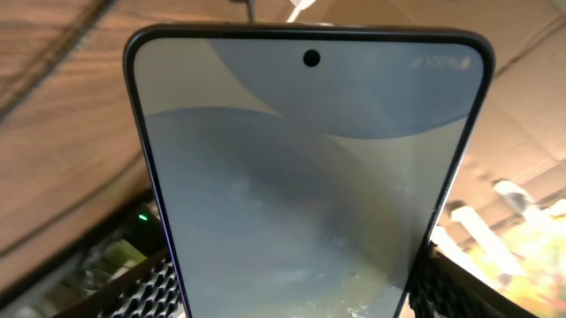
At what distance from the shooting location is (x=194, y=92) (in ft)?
0.21

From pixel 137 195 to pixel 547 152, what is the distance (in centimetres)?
102.4

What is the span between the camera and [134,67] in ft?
0.20

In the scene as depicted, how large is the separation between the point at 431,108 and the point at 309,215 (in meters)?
0.04

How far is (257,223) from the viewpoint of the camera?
3.11 inches

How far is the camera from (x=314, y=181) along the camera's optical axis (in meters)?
0.07

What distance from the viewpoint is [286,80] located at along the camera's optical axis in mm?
62

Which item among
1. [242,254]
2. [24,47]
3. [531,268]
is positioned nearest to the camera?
[242,254]

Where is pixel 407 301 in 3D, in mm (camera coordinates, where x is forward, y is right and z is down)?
(96, 42, 48)

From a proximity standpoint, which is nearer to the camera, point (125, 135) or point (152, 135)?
point (152, 135)

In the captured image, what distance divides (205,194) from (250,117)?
0.03 metres

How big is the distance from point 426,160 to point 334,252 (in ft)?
0.12

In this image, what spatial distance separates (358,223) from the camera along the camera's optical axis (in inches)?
3.10

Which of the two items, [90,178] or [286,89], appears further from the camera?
[90,178]

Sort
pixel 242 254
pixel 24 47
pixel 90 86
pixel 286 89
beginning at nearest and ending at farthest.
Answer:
pixel 286 89 → pixel 242 254 → pixel 24 47 → pixel 90 86

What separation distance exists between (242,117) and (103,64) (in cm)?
17.7

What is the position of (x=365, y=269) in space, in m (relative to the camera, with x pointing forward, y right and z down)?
(0.086, 0.024, 0.033)

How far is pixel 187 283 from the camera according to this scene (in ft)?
0.29

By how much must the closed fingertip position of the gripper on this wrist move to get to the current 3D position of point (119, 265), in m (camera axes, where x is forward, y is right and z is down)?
(0.384, -0.275, 0.144)

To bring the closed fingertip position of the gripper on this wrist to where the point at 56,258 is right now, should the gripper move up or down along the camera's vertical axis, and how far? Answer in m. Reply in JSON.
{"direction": "down", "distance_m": 0.102}

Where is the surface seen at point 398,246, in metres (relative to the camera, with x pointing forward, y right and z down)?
(0.082, 0.033, 0.025)

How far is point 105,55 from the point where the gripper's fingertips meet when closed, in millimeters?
180

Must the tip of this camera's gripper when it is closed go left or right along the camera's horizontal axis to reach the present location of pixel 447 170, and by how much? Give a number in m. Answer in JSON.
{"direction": "right", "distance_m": 0.042}

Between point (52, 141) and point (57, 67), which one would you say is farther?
point (52, 141)

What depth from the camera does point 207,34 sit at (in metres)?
0.06

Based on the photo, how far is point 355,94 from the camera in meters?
0.06
